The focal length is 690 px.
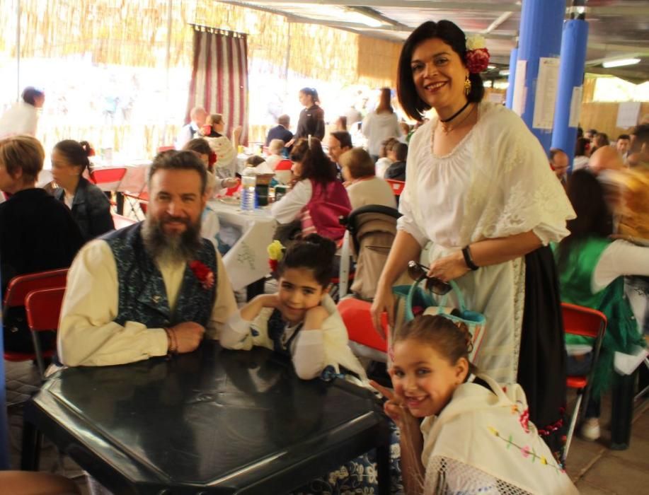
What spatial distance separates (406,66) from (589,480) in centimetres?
206

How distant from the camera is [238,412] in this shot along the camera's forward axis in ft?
5.28

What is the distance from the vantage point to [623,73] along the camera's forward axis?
1980 cm

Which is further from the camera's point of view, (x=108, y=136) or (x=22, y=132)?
(x=108, y=136)

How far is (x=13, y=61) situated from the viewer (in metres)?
8.05

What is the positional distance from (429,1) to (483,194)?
24.9 feet

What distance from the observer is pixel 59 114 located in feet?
28.8

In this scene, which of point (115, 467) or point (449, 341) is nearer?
point (115, 467)

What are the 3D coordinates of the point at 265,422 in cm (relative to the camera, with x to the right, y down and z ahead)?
(-14, 40, 157)

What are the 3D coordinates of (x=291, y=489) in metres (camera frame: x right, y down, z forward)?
(-0.07, 0.49, 1.40)

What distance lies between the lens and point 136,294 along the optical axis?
206cm

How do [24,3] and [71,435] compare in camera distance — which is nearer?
[71,435]

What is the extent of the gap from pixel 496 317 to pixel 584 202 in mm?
1306

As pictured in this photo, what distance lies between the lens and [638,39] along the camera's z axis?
12.6 m

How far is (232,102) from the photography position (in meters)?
11.2

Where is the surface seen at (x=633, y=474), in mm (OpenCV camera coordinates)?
(1415, 1041, 3141)

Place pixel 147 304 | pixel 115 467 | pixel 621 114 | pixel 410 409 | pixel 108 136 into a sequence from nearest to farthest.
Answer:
pixel 115 467
pixel 410 409
pixel 147 304
pixel 108 136
pixel 621 114

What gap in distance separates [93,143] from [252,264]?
17.9 feet

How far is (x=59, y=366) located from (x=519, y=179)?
4.89ft

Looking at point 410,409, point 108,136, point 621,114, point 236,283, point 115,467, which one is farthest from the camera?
point 621,114

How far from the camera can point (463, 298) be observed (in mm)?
2115

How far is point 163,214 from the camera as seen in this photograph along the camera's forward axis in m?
2.11

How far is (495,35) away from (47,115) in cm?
824
